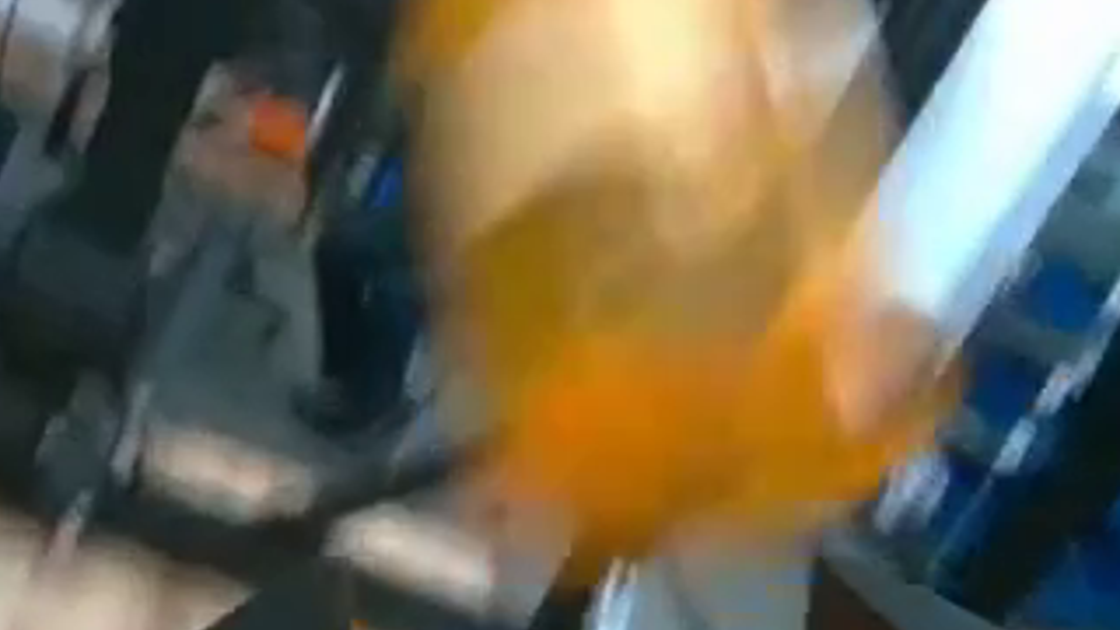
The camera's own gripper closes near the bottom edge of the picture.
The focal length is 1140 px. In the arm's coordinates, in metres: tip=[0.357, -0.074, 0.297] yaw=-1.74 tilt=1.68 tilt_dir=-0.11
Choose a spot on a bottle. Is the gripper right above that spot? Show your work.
Bottle: pixel (645, 190)
Going straight down, the gripper lands at: (598, 611)
Gap right in the picture ~ -0.014 m, ignoring height (the point only appears right of the landing spot because of the viewpoint)
Gap up in the picture ~ 0.007 m
Picture right, in the arm's axes = (cos(yaw), sin(yaw)) = (cos(-1.74), sin(-1.74)) = (-0.168, -0.986)
Picture up, in the arm's axes = (-sin(yaw), cos(yaw)) = (0.986, -0.168)
Move = gap right * picture right + gap up * picture up = -0.014 * (-0.168, -0.986) + 0.007 * (0.986, -0.168) = (0.009, 0.013) m
Goal = tip + move = (0.357, -0.074) + (0.009, 0.013) = (0.366, -0.061) m
Length of the move = sqrt(0.009**2 + 0.013**2) = 0.016 m
Lined up (within 0.02 m)? 0.016 < 0.02, so yes
